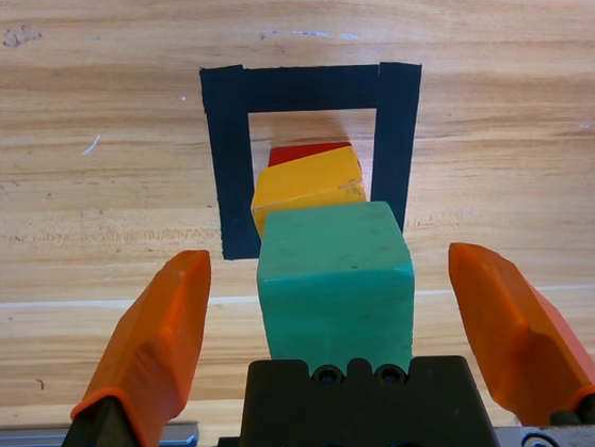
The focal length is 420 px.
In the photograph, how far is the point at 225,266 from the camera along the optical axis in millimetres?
244

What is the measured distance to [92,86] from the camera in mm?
198

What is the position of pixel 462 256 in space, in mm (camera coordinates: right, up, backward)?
(51, -10, -127)

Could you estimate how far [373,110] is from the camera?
205mm

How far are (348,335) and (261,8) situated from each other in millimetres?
146

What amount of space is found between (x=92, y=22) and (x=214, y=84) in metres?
0.06

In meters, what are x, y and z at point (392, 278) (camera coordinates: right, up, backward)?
(0.024, -0.014, -0.104)

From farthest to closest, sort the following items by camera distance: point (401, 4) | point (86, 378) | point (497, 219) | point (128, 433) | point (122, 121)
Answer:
point (86, 378)
point (497, 219)
point (122, 121)
point (401, 4)
point (128, 433)

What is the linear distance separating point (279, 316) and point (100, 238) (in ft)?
0.54

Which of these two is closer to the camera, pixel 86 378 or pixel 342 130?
pixel 342 130

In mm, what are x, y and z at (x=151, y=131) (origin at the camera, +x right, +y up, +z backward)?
(-71, 45, -208)

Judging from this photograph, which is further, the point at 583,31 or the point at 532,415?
the point at 583,31

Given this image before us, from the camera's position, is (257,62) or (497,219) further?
(497,219)

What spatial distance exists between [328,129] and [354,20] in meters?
0.05

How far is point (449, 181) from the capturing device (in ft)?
0.73

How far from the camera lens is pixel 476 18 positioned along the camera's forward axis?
7.36 inches

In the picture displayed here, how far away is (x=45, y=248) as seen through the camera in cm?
23.7

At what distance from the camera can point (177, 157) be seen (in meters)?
0.21

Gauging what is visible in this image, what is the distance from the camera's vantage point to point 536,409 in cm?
9.1

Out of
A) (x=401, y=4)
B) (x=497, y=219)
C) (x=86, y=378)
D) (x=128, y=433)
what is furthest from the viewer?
(x=86, y=378)

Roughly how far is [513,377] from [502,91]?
0.15 m

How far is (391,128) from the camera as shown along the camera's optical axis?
0.21 metres

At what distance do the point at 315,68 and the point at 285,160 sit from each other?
44 mm
